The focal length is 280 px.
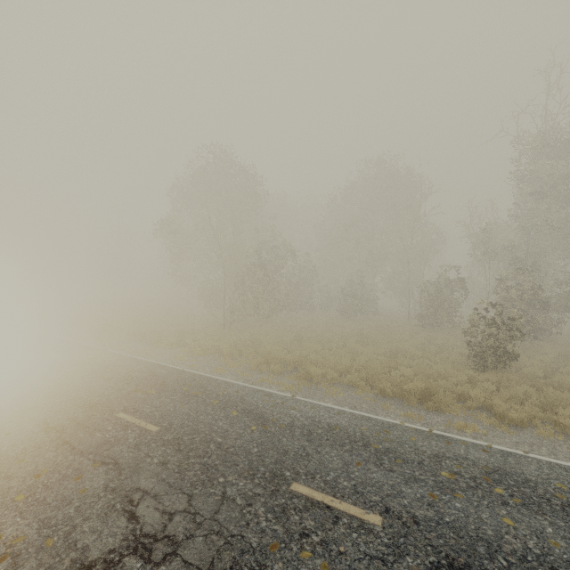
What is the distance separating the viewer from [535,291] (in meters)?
15.5

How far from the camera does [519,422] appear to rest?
25.8 feet

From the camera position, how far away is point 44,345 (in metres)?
13.9

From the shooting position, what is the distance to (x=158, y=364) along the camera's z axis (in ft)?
38.3

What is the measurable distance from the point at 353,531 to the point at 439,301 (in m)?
20.6

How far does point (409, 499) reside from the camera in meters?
4.77

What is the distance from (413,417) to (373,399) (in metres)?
1.47

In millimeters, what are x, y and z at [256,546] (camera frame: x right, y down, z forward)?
(-392, 3543, 3863)

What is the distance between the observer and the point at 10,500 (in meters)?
4.57

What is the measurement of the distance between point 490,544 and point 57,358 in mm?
14555

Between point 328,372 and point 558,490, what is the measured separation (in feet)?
21.8

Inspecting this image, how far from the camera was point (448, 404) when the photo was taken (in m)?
9.01

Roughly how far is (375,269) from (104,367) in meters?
25.7

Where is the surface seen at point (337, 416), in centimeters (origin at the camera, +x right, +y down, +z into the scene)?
(144, 356, 772)

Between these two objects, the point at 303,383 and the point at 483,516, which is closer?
the point at 483,516

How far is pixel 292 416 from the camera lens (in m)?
7.57

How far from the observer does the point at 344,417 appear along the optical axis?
7688 mm

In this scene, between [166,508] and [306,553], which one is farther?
[166,508]

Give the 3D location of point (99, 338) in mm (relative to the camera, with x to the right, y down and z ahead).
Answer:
(-10629, 3084, 16312)

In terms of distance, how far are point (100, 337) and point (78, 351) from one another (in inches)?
135

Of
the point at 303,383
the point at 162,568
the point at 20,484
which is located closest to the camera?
the point at 162,568

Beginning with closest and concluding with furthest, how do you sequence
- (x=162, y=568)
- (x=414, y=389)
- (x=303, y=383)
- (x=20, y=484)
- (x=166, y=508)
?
(x=162, y=568) → (x=166, y=508) → (x=20, y=484) → (x=414, y=389) → (x=303, y=383)

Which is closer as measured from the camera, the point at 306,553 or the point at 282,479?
the point at 306,553
